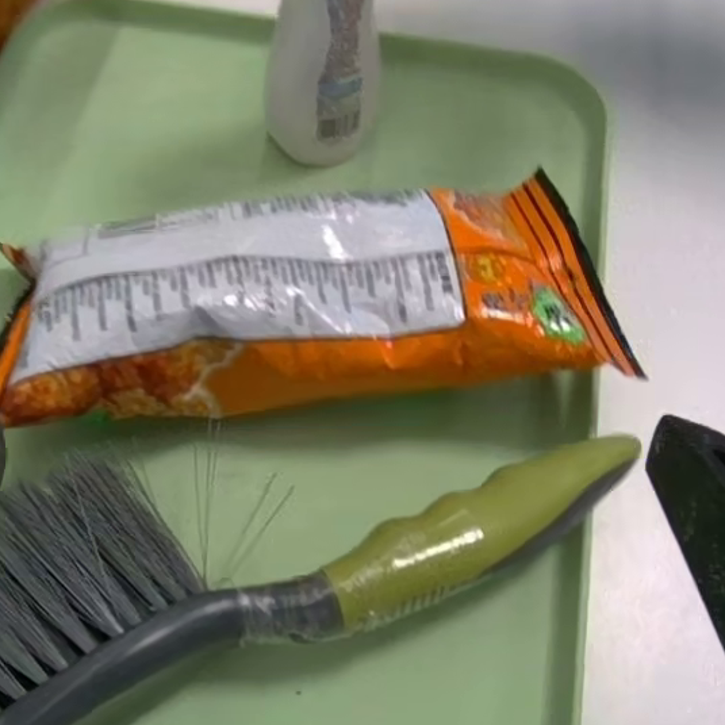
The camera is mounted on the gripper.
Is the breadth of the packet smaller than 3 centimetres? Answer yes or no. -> No
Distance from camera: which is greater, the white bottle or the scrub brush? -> The white bottle
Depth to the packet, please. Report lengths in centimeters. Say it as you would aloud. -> Twenty-eight centimetres
